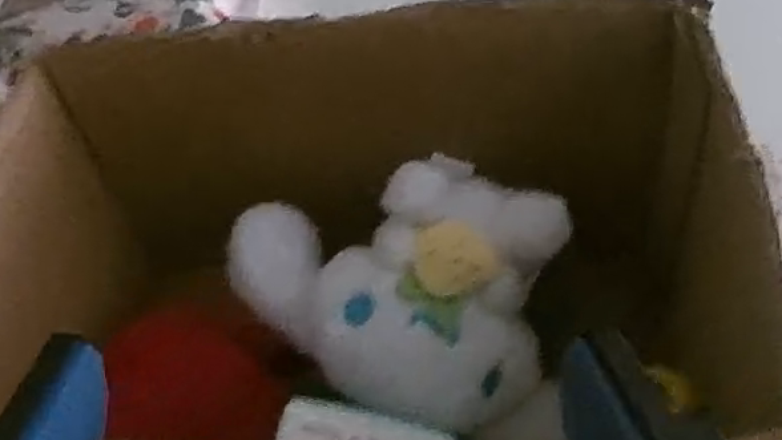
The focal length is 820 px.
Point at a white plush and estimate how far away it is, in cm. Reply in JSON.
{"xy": [416, 326], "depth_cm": 25.4}
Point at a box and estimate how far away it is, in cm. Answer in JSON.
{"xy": [113, 181], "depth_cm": 33.6}
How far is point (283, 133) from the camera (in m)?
0.30
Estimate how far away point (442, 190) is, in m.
0.26
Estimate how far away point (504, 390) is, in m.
0.26
